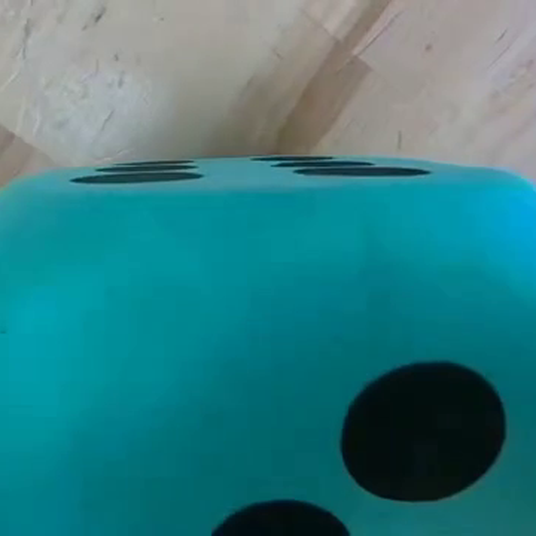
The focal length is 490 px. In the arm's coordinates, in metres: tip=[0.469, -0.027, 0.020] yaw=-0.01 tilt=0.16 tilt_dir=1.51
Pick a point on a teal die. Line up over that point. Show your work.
Teal die: at (274, 344)
Where the gripper would land: (243, 350)
Error right in the picture ≈ -0.003 m
Error up in the picture ≈ 0.022 m
Picture right, in the arm's axes = (cos(yaw), sin(yaw)) = (cos(-0.01), sin(-0.01)) = (1.000, -0.010)
Picture up, in the arm's axes = (-sin(yaw), cos(yaw)) = (0.010, 1.000)
Move = error right * picture right + error up * picture up = -0.003 * (1.000, -0.010) + 0.022 * (0.010, 1.000) = (-0.003, 0.022) m
New position = tip + move = (0.469, -0.027) + (-0.003, 0.022) = (0.466, -0.005) m
Distance to move = sqrt((-0.003)^2 + 0.022^2) = 0.022 m
Lined up already (within 0.02 m)? 0.022 >= 0.02, so no
